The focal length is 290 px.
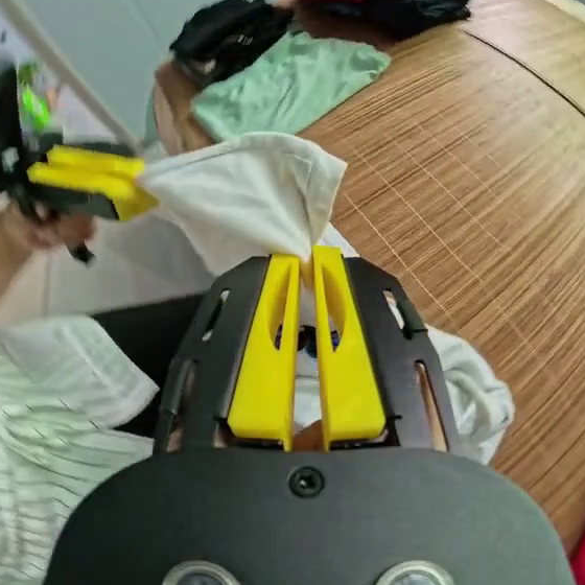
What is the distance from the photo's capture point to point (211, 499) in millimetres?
46

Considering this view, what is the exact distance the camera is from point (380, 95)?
51.3cm

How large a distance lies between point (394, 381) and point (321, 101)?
2.090 ft

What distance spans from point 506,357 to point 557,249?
203 mm

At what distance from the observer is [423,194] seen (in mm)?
429

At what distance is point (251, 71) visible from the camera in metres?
0.61

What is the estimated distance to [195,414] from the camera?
0.07 m

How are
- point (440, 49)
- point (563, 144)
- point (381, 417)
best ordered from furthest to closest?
point (440, 49)
point (563, 144)
point (381, 417)

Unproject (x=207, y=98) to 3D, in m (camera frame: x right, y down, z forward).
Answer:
(-0.218, -0.468, 0.605)

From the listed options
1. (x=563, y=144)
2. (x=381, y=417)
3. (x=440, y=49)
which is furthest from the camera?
(x=440, y=49)

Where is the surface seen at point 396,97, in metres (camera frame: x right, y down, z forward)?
(0.215, -0.405, 0.503)

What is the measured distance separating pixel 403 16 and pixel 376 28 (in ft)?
0.36

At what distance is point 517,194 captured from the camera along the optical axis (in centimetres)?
38.4

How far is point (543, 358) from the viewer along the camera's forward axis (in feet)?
1.02

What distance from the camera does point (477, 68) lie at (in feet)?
1.55

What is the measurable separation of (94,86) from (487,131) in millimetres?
1836

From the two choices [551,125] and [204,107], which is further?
[204,107]

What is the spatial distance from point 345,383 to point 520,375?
0.40 meters

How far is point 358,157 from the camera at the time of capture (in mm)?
482

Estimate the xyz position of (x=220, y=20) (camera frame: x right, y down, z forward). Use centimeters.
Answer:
(-20.8, -71.7, 56.0)

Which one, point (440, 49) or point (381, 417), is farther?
point (440, 49)

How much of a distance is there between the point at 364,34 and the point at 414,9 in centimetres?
16.4

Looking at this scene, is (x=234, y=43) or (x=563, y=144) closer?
(x=563, y=144)
